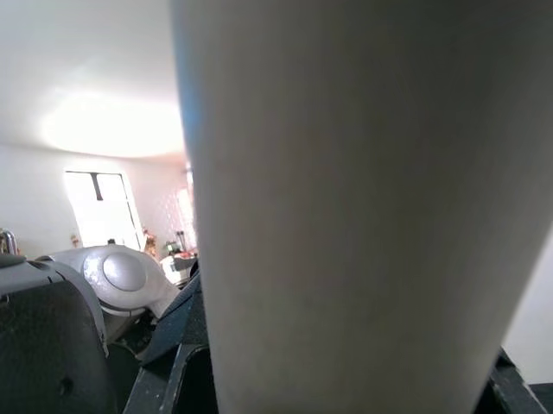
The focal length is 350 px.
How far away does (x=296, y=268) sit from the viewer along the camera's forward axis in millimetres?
50

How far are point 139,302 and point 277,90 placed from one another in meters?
0.250

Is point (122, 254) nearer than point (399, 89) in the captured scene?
No

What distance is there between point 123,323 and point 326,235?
0.238m

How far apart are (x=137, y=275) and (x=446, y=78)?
0.261 metres

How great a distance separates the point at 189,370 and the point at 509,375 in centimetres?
5.7

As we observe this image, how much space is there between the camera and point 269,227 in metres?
0.049

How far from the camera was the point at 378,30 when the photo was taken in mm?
38

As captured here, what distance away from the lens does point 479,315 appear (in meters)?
0.053

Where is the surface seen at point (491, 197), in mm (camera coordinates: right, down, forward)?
(27, -1, 44)

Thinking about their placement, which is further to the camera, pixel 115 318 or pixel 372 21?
pixel 115 318

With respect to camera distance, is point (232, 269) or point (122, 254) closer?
point (232, 269)

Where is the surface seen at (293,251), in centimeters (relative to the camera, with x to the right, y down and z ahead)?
(0.2, 0.7, 4.9)

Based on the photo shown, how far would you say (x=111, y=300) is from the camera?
0.239m

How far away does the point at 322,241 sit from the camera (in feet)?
0.155

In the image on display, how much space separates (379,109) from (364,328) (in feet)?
0.103

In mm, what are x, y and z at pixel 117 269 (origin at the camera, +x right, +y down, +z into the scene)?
(-116, 48, 251)

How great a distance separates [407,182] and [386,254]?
0.010 metres

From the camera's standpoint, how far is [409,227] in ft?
0.148

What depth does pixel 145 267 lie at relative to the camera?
27.0cm

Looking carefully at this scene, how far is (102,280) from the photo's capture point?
0.784 feet
